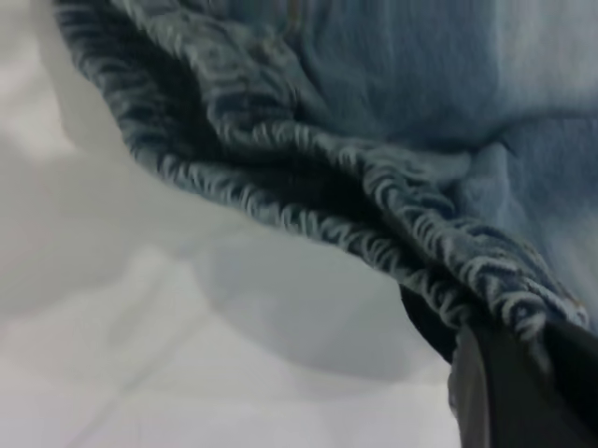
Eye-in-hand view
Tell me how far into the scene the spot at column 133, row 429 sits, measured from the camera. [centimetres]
27.3
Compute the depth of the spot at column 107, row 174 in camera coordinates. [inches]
9.7
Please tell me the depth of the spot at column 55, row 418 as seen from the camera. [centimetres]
25.6
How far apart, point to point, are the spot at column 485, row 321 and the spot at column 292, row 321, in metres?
0.195
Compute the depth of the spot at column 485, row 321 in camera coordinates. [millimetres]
123
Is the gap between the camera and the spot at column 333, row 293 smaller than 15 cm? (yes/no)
No
